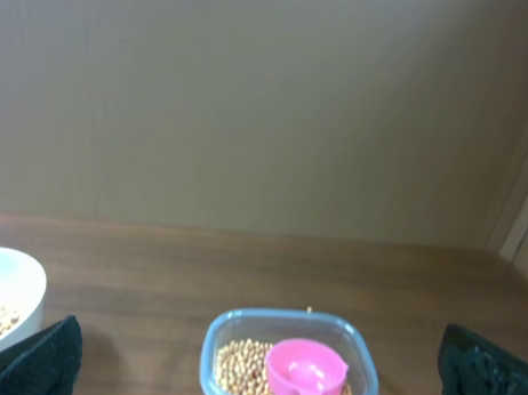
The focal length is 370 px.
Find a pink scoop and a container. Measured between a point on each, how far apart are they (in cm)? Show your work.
Pink scoop: pixel (306, 367), depth ≈ 36.6 cm
Container: pixel (263, 324), depth ≈ 39.7 cm
Offset in the image plane ≈ 5.4 cm
Depth offset = 39.7 - 36.6 = 3.1 cm
Total distance = √(offset in the image plane² + depth offset²) = √(5.4² + 3.1²) = 6.2 cm
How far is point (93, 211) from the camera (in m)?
0.66
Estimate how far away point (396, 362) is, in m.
0.45
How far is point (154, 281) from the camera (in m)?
0.54
